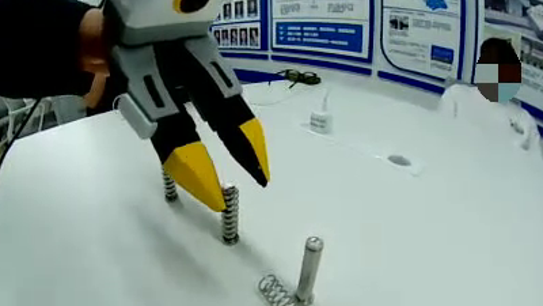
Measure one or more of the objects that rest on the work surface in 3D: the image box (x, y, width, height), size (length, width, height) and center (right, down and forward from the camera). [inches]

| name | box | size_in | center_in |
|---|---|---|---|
| metal pin | [295, 237, 29, 69] | [0.5, 0.3, 2.3] | [1.1, 3.3, 7.2] |

